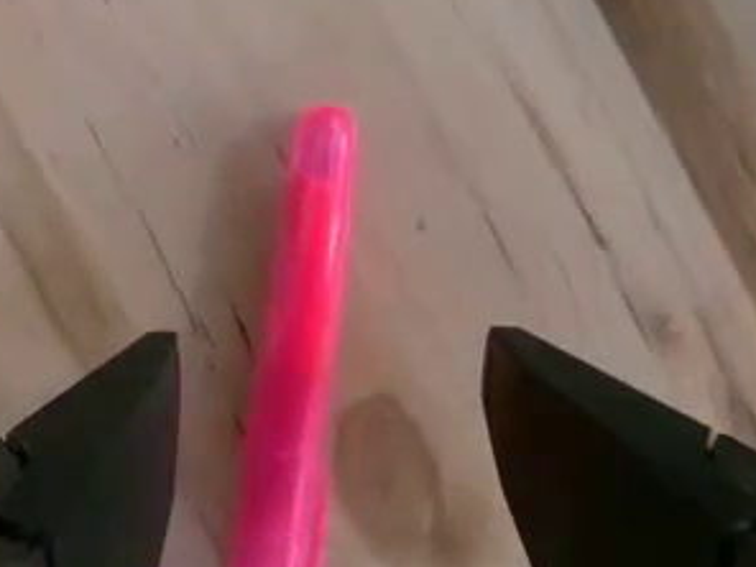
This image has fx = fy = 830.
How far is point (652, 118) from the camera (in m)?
0.131
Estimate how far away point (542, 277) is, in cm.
13.2
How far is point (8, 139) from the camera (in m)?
0.129
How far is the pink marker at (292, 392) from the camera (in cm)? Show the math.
Physical span ≈ 1.2 cm
Edges: (251, 389), (330, 396)
Apparent span = √((330 - 251)² + (396 - 389)²) = 79 px
Depth = focal length · physical span / apparent span = 830 · 1.2 / 79 = 12.6 cm
